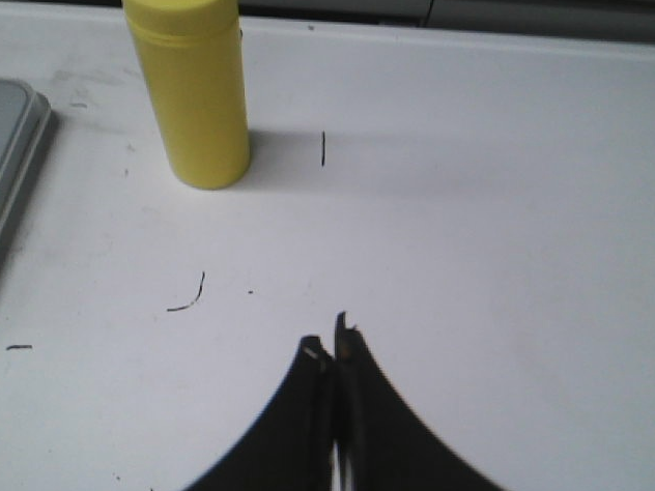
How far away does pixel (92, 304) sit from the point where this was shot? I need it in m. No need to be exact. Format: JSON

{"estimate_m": 0.34}

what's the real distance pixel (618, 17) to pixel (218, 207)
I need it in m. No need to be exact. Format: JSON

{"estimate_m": 0.44}

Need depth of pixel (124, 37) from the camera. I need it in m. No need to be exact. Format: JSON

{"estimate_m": 0.47}

